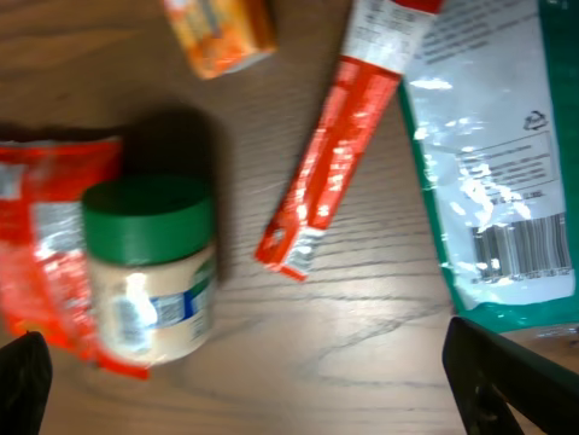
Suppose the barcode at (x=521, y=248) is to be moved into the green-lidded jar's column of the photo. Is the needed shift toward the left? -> Yes.
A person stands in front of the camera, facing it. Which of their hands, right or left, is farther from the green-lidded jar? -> Left.
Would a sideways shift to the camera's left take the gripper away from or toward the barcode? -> Away from.
